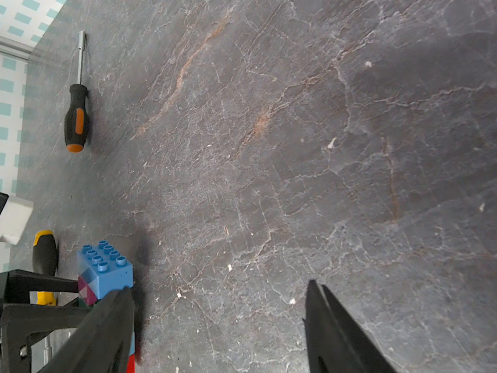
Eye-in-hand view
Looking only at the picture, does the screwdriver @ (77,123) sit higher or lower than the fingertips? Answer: higher
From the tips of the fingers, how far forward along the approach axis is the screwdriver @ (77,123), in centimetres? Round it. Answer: ~32cm
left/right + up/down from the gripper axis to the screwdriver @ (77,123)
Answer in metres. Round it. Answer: 0.20m left, 0.07m down
